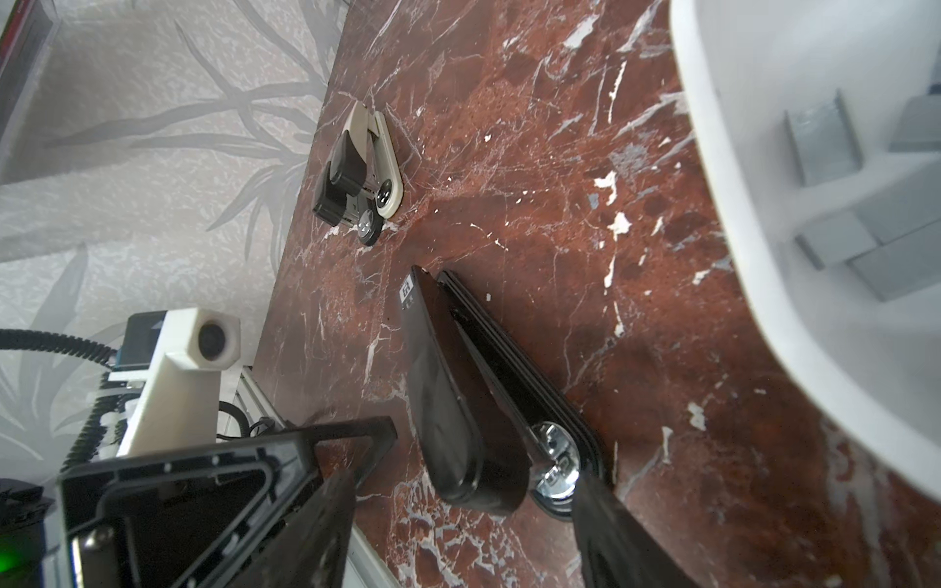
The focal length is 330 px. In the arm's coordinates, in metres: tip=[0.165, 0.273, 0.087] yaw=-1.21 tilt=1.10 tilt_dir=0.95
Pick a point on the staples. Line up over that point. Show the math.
Staples: at (825, 142)
Spot straight below the gripper: (474, 483)
Error right in the picture ≈ 0.099 m
Error up in the picture ≈ 0.094 m
Picture right, in the arm's axes = (cos(yaw), sin(yaw)) = (cos(-1.21), sin(-1.21)) = (0.353, -0.936)
Picture up, in the arm's axes = (-sin(yaw), cos(yaw)) = (0.936, 0.353)
Move = error right × picture right + error up × picture up = 0.099 × (0.353, -0.936) + 0.094 × (0.936, 0.353) = (0.123, -0.059) m
Target = tip + move = (0.165, 0.273) + (0.123, -0.059) = (0.288, 0.214) m
Length of the move = √(0.123² + (-0.059)²) = 0.136 m
Lined up already (within 0.02 m)? 0.136 ≥ 0.02, so no
